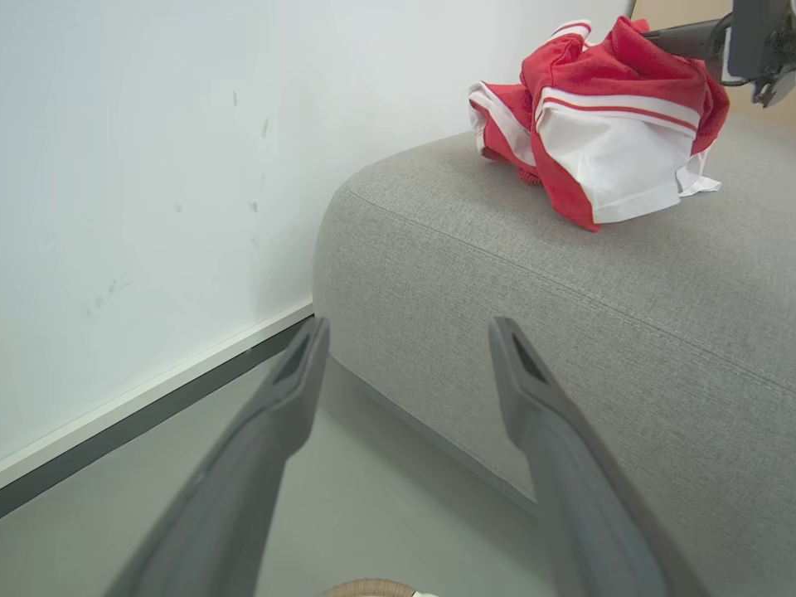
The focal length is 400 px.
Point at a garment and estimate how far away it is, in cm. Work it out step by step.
Position in the image: (613, 109)
Opposite edges: (548, 40), (661, 208)
Apparent size = √((661 - 548)² + (208 - 40)²) = 202 px
Actual size ≈ 16.2 cm
Depth = focal length × actual size / apparent size = 400 × 16.2 / 202 = 32.1 cm
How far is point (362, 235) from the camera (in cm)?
40.9
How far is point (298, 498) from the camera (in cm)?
47.8
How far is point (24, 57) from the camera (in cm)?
29.2
